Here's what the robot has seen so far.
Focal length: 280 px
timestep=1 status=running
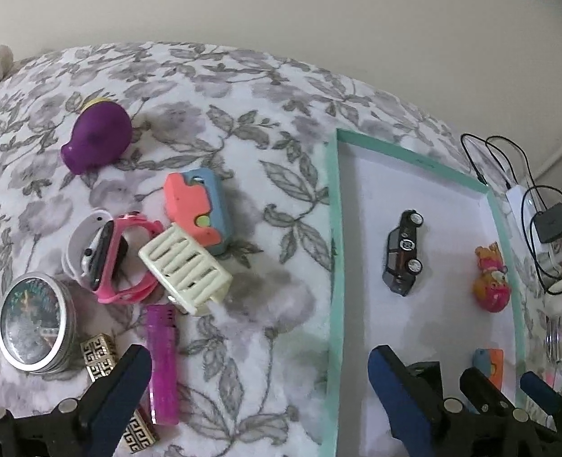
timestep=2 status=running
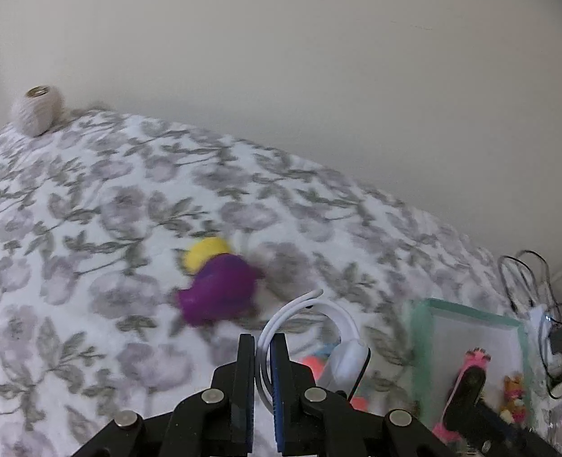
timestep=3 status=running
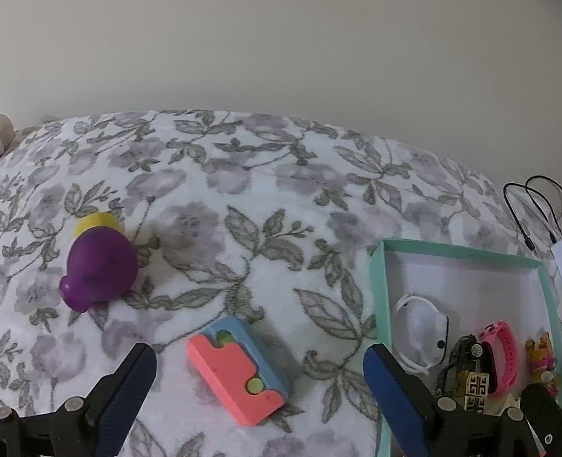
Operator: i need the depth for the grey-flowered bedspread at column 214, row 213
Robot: 243 mm
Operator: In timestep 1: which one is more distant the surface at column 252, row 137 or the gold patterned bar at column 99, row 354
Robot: the surface at column 252, row 137
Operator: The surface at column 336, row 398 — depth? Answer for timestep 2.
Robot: 71 mm
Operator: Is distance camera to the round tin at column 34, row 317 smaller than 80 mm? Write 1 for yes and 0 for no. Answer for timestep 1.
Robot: 0
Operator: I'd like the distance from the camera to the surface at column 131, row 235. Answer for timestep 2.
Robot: 269 mm
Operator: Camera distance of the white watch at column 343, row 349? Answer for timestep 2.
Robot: 104 mm
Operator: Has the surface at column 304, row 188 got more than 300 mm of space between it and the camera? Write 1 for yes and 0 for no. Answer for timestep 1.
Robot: 0
